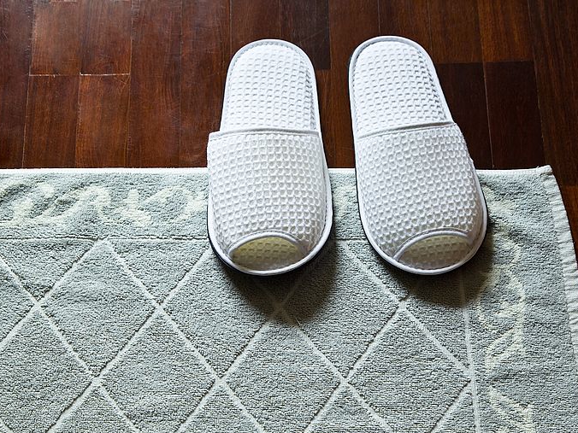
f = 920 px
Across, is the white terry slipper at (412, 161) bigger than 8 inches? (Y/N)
N
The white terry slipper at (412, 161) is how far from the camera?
37.0 inches
